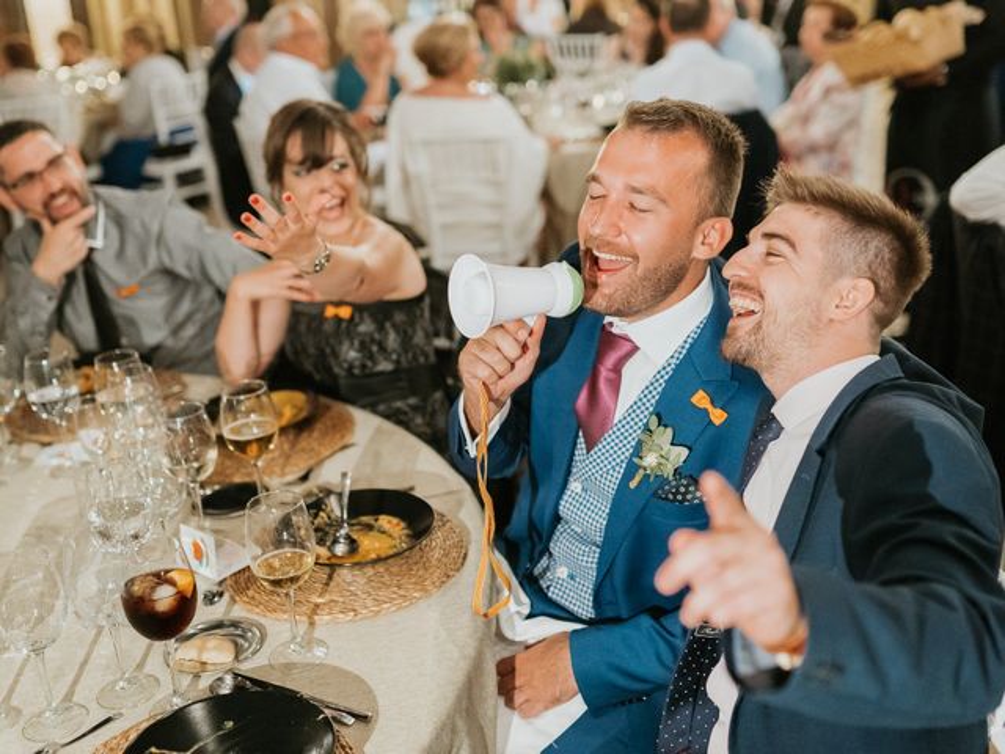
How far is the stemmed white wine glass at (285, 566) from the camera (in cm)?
138.9
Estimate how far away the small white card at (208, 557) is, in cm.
157.6
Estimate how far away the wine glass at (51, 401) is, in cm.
208.2
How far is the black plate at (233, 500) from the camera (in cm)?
180.6
